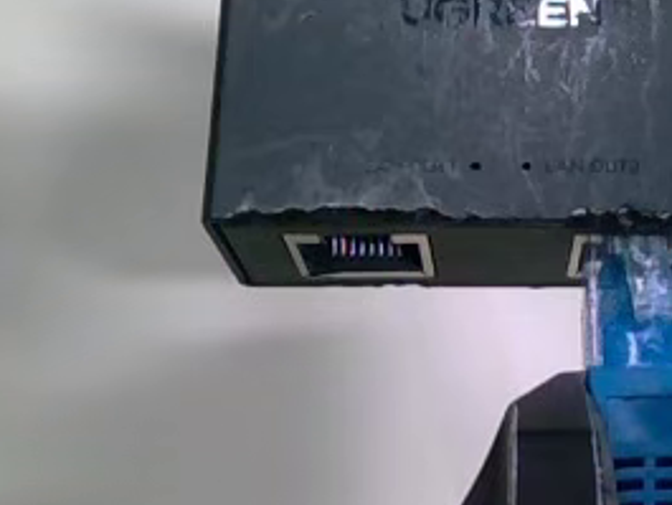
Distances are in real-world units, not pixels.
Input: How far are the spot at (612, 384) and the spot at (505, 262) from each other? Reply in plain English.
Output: The distance separating the spot at (612, 384) and the spot at (505, 262) is roughly 1.7 centimetres.
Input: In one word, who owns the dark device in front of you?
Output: Unknown
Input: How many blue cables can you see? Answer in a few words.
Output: Just one
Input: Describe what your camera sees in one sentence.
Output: A scuffed dark UGREEN network device sits against a pale surface, with a blue cable's clear connector at one of its ports and a black gripper finger at the bottom edge.
